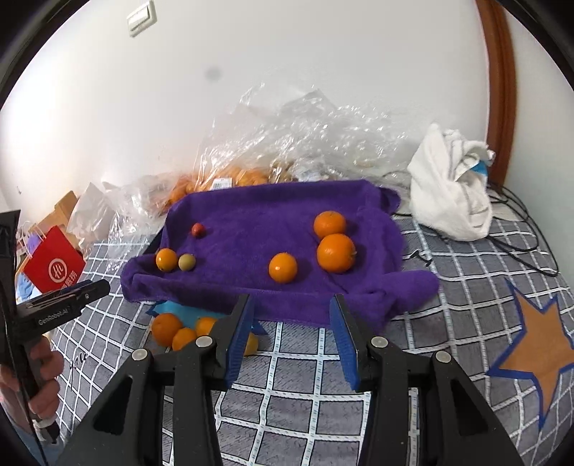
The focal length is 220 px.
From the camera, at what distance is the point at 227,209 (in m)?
0.374

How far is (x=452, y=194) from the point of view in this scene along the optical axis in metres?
0.214

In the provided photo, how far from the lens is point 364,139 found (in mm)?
361

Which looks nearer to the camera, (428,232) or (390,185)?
(428,232)

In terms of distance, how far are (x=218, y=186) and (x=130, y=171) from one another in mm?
387

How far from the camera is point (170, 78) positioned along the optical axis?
0.345m

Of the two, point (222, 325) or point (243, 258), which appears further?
point (243, 258)

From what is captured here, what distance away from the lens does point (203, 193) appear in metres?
0.382

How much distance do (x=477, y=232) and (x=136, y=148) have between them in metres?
0.778

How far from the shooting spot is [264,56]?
0.320m

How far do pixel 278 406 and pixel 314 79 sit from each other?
1.665ft

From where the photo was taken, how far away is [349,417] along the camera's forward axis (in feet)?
0.440

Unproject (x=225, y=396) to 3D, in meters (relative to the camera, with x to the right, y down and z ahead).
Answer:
(-0.061, 0.140, 0.161)

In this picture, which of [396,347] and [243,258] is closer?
[396,347]

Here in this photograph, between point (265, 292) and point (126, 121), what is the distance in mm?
621

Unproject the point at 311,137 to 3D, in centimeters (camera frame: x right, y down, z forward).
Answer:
(3.7, -20.0, 37.9)

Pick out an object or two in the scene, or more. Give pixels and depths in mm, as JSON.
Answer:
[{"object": "grey checked bed cover", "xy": [466, 305], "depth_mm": 173}, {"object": "purple towel", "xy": [258, 222], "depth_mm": 335}, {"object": "white cloth", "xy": [448, 193], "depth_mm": 218}]

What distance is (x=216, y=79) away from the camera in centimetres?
35.5
